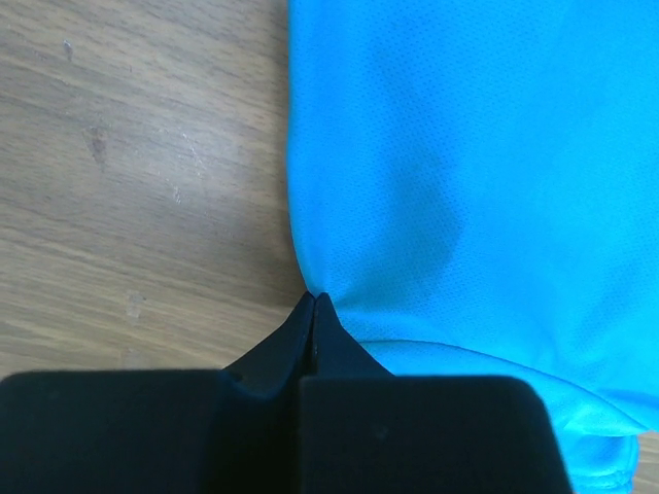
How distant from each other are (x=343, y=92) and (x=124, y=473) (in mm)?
109

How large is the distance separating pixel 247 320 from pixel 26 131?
0.09 meters

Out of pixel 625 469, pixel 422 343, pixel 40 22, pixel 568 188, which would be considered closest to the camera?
pixel 40 22

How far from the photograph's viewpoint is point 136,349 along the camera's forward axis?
0.522 feet

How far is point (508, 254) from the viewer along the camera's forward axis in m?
0.14

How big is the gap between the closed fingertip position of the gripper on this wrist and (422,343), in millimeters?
47

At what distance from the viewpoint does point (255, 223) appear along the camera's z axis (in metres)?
0.14

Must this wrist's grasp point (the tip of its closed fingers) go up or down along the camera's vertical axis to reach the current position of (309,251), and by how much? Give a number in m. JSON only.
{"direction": "up", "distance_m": 0.019}

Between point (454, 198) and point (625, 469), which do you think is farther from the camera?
point (625, 469)

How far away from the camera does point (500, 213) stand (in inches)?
5.38

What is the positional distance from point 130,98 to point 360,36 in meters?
0.07

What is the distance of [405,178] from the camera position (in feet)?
0.43

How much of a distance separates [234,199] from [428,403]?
112mm

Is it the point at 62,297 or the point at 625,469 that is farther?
the point at 625,469

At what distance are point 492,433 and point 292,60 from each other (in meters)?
0.11

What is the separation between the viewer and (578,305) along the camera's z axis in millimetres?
155

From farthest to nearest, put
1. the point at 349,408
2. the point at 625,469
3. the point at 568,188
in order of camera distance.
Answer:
the point at 625,469 > the point at 568,188 > the point at 349,408

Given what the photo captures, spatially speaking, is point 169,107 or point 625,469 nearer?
point 169,107

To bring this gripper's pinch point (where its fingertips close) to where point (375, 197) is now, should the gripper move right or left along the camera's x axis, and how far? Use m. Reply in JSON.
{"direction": "right", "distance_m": 0.020}

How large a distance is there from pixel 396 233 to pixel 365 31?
62 millimetres

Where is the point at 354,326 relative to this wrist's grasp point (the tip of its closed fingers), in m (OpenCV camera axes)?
(0.015, 0.009, 0.002)

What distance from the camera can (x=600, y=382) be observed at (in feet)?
0.57

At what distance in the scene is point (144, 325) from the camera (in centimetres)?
15.4

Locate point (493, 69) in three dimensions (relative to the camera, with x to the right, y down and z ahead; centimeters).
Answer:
(4.7, -5.3, 11.6)

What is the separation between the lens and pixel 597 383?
0.17m

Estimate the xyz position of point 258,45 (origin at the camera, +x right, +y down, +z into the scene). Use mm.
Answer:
(-20, -57, 111)

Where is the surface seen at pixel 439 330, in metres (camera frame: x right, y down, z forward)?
(0.041, 0.030, 0.155)
